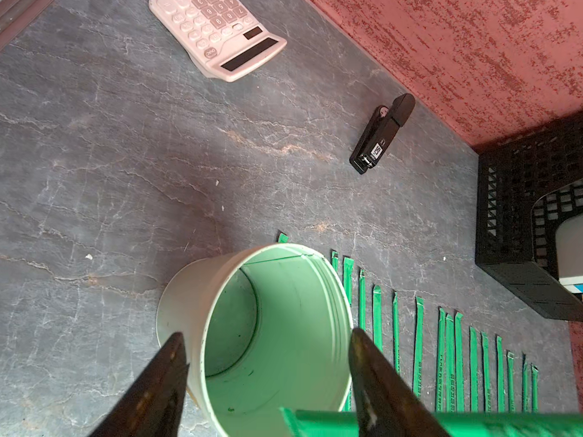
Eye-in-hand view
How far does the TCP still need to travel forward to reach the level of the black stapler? 15.0 inches
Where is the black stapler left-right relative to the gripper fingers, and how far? 7.6 inches to the right
